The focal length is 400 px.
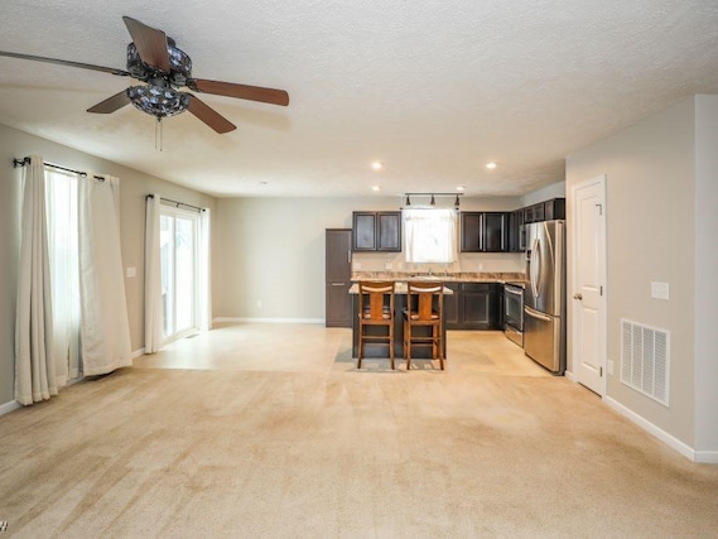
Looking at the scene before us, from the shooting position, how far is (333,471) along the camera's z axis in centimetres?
254

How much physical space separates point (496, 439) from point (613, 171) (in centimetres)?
259

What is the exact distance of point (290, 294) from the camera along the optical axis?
785 centimetres

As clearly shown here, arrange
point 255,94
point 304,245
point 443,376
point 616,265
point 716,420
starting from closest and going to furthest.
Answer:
1. point 255,94
2. point 716,420
3. point 616,265
4. point 443,376
5. point 304,245

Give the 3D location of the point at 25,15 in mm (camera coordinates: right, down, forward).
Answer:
(-1556, -1184, 1794)

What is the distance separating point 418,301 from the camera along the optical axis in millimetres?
5085

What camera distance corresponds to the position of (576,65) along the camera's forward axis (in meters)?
2.35

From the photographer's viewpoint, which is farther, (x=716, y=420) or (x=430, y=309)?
(x=430, y=309)

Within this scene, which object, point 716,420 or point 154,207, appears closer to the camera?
point 716,420

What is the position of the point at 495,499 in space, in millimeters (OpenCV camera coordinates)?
(769, 1302, 2298)

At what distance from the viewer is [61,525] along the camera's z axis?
1.96 m

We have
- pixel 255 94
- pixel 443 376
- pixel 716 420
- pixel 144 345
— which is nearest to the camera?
pixel 255 94

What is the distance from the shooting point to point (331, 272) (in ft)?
24.4

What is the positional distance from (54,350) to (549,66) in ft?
15.5

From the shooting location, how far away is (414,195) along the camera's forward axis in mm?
7364

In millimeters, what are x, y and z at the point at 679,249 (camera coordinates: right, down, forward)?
(2273, -144, 2939)

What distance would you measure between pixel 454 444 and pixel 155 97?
2.88m

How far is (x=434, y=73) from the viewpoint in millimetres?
2432

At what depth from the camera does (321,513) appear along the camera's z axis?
2.14 m

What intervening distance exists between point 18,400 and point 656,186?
5598 mm

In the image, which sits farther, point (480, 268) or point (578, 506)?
point (480, 268)

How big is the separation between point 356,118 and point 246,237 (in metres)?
5.17

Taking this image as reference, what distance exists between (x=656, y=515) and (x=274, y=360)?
4.01 metres
